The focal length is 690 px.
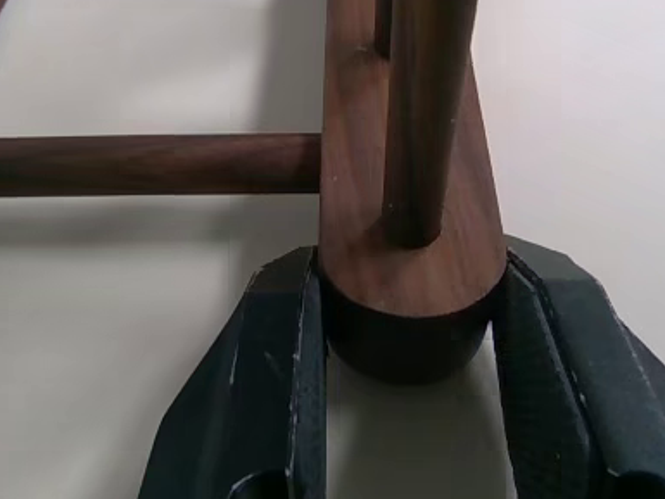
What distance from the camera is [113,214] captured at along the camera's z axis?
0.424 ft

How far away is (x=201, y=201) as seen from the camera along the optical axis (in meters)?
0.130

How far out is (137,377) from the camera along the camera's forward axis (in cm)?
10.9

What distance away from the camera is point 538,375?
7.5 centimetres

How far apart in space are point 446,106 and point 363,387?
0.168 ft

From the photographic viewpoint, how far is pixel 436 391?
10.7 centimetres

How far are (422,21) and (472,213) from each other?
34 millimetres

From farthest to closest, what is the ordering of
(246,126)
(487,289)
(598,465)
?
(246,126), (487,289), (598,465)

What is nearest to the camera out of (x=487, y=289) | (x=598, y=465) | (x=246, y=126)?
(x=598, y=465)

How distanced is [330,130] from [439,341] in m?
0.036

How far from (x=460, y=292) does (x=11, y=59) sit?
13.0 centimetres

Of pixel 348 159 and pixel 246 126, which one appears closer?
pixel 348 159

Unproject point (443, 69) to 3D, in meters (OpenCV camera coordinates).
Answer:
(0.011, -0.018, 0.068)

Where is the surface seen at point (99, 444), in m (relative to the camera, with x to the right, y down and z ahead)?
(-0.035, 0.029, 0.104)

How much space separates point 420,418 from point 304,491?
0.042 meters

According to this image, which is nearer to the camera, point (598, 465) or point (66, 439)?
point (598, 465)

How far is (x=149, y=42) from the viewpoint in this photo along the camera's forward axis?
16.1 centimetres

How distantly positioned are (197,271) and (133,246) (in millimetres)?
14

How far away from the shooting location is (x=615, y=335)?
0.234 ft

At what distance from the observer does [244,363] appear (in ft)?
0.234

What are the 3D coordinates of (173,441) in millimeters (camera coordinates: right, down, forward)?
(-15, 18, 67)

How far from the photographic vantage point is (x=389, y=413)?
4.13 inches
